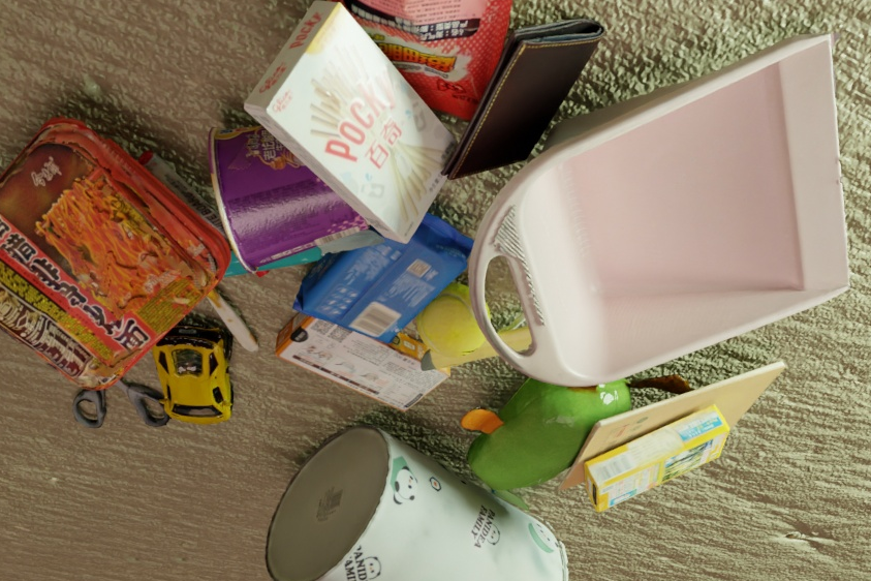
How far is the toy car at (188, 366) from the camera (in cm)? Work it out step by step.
Edges: (193, 322), (193, 423)
True span ≈ 9.7 cm
Span in the image = 423 − 322 = 101 px
Focal length ≈ 950 px
Depth = focal length × true span ÷ span in the image = 950 × 9.7 ÷ 101 = 91.2 cm
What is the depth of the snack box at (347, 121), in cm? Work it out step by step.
Edges: (283, 47), (440, 190)
True span ≈ 14.2 cm
Span in the image = √((440 − 283)² + (190 − 47)²) = 212 px
Depth = focal length × true span ÷ span in the image = 950 × 14.2 ÷ 212 = 63.6 cm
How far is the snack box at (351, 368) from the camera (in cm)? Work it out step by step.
Edges: (288, 321), (438, 385)
True span ≈ 15.4 cm
Span in the image = √((438 − 288)² + (385 − 321)²) = 163 px
Depth = focal length × true span ÷ span in the image = 950 × 15.4 ÷ 163 = 89.8 cm
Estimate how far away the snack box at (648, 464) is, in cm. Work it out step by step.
Edges: (589, 491), (729, 426)
True span ≈ 15.1 cm
Span in the image = √((729 − 589)² + (491 − 426)²) = 154 px
Depth = focal length × true span ÷ span in the image = 950 × 15.1 ÷ 154 = 93.1 cm
